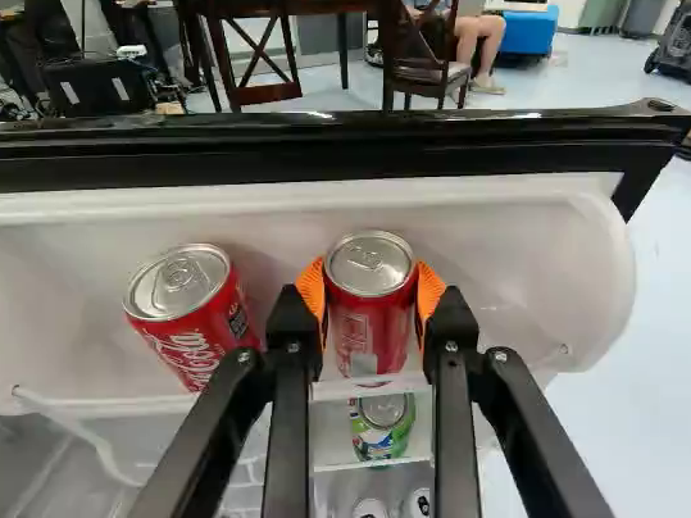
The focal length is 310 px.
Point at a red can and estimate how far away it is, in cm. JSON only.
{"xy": [185, 303], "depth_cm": 15.5}
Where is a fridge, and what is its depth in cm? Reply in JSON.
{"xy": [514, 203], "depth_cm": 18.0}
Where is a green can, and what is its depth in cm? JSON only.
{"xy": [381, 418], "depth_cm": 28.0}
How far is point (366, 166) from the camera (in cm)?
16.3
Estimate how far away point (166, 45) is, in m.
2.36
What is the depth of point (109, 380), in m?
0.21
